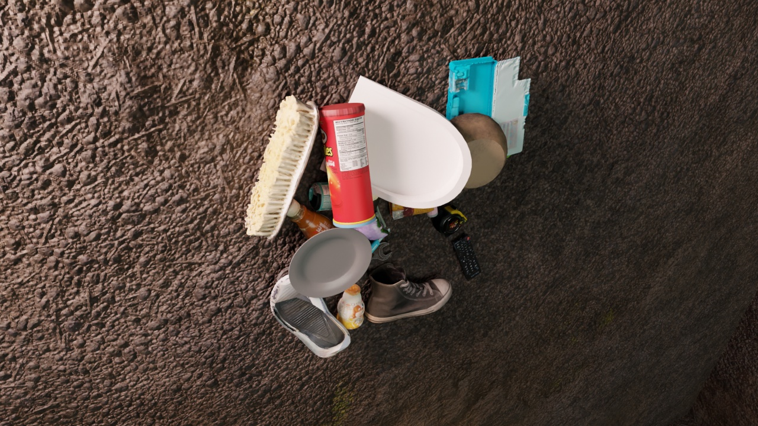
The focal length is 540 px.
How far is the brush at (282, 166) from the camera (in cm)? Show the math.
Edge pixels: (303, 102), (260, 236)
Real size across the line of sight ≈ 24.8 cm
Size in the image = √((303 - 260)² + (236 - 102)²) = 141 px
Depth = focal length × real size / size in the image = 540 × 24.8 / 141 = 95.0 cm
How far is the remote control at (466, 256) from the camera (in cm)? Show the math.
Edge pixels: (459, 235), (473, 278)
Real size across the line of sight ≈ 11.4 cm
Size in the image = √((473 - 459)² + (278 - 235)²) = 45 px
Depth = focal length × real size / size in the image = 540 × 11.4 / 45 = 136.8 cm
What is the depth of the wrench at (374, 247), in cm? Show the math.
Edge pixels: (280, 271), (391, 252)
Real size across the line of sight ≈ 24.9 cm
Size in the image = √((391 - 280)² + (271 - 252)²) = 113 px
Depth = focal length × real size / size in the image = 540 × 24.9 / 113 = 119.0 cm
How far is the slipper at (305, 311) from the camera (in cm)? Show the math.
Edge pixels: (274, 284), (347, 347)
Real size across the line of sight ≈ 20.9 cm
Size in the image = √((347 - 274)² + (347 - 284)²) = 96 px
Depth = focal length × real size / size in the image = 540 × 20.9 / 96 = 117.6 cm
